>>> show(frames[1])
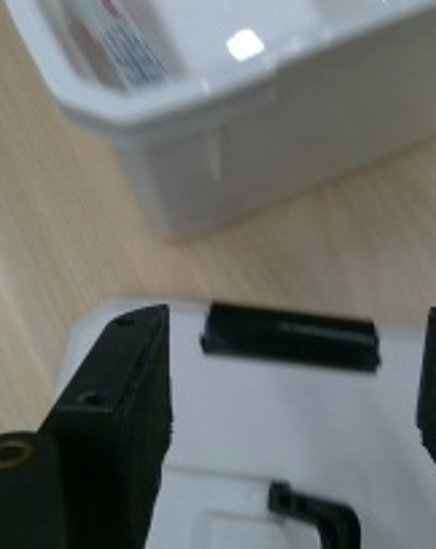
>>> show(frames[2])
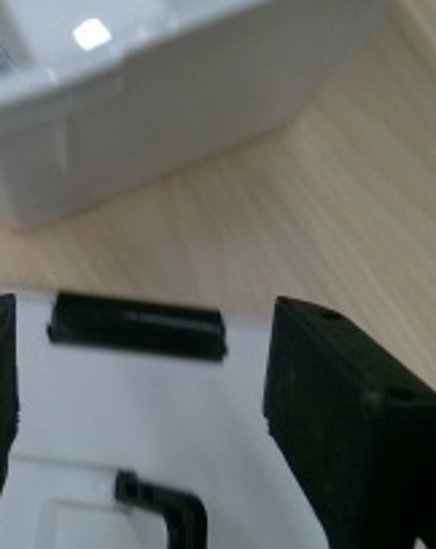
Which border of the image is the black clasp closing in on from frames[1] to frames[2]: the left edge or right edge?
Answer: left edge
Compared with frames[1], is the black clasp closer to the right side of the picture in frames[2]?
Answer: no
